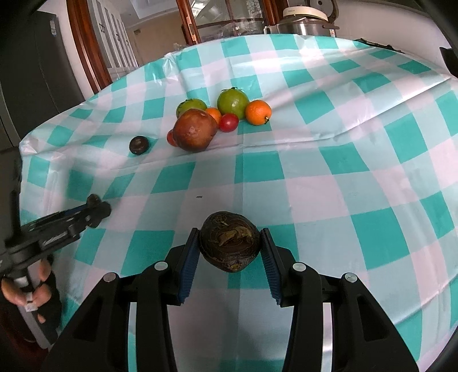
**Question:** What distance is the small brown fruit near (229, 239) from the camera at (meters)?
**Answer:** 0.103

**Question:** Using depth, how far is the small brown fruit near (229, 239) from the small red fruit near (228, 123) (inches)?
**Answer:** 8.7

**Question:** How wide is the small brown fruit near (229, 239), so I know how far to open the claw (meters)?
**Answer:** 0.041

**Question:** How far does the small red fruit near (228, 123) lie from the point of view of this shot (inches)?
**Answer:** 10.9

